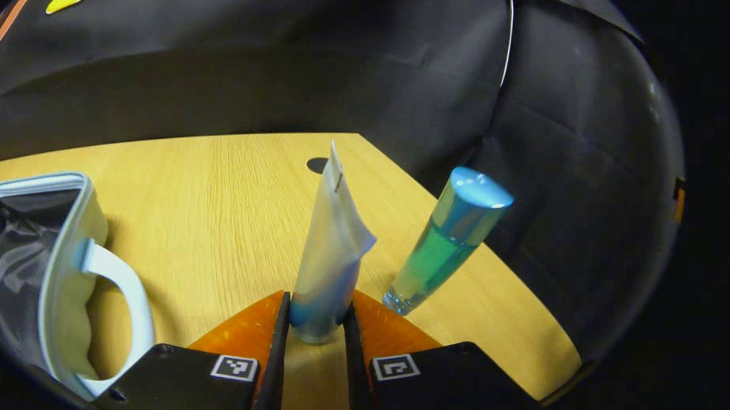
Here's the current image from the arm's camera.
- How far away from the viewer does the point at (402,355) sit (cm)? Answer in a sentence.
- The point at (402,355) appears at a camera distance of 7.5 cm.
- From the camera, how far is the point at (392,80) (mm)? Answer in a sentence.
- The z-distance from the camera to the point at (392,80) is 451 mm.
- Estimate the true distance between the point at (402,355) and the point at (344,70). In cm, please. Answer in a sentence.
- The estimated distance from the point at (344,70) to the point at (402,355) is 46.8 cm.
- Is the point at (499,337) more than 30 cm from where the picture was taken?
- No.
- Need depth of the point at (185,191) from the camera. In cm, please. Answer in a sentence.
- From where the picture was taken, the point at (185,191) is about 23.5 cm away.
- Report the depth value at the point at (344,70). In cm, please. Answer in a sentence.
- Along the camera's viewing axis, the point at (344,70) is 39.5 cm out.
